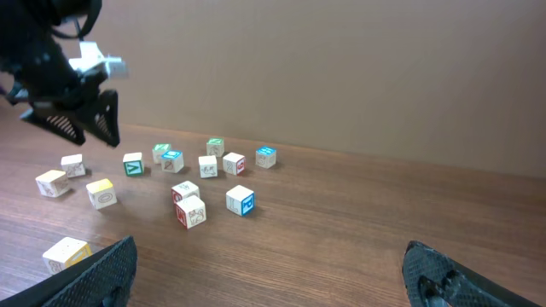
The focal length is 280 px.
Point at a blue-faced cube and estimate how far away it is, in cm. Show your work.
Location: (240, 195)
Endpoints: (226, 193), (253, 207)
Span in the image = √((253 − 226)² + (207 − 193)²) = 30 px
Real span ≈ 4.5 cm
Distance = focal length × real span / span in the image = 280 × 4.5 / 30 = 42.0 cm
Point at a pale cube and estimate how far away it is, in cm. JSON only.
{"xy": [69, 251], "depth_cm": 29.1}
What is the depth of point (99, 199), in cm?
40.4
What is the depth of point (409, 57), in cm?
51.3
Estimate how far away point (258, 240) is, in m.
0.36
